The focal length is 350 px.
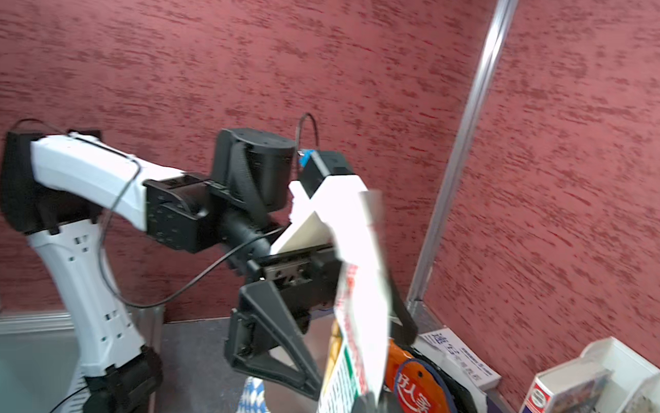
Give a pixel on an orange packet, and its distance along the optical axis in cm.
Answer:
(423, 412), 45.4 cm

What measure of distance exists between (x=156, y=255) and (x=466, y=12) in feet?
2.950

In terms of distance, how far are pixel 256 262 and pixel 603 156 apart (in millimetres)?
681

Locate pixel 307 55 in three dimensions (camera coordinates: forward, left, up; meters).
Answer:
(0.754, 0.043, 0.297)

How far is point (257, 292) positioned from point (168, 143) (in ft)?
1.944

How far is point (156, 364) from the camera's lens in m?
0.540

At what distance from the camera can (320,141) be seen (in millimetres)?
833

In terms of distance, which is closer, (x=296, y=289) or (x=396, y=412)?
(x=396, y=412)

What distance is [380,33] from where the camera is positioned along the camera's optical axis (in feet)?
2.565

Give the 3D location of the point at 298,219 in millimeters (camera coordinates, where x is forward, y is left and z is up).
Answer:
(268, 22, -9)

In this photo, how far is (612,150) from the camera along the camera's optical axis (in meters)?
0.591

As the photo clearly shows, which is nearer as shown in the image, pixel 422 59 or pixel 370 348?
pixel 370 348

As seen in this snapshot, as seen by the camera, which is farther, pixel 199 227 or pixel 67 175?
pixel 67 175

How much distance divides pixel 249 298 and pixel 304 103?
24.28 inches

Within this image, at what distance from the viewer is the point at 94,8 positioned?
63.2cm

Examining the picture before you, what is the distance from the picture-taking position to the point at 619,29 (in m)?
0.590

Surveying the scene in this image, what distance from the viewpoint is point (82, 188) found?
427 mm

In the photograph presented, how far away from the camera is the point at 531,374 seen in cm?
72.7
